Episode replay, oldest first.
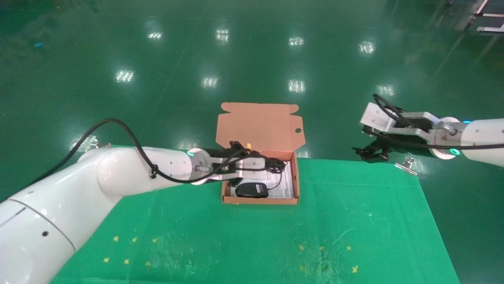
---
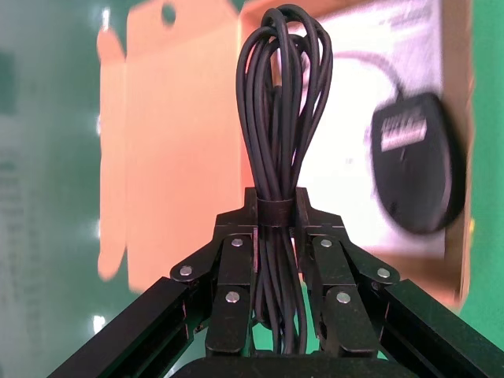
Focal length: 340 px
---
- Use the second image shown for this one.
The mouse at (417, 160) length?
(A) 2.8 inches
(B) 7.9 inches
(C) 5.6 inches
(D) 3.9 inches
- (D)
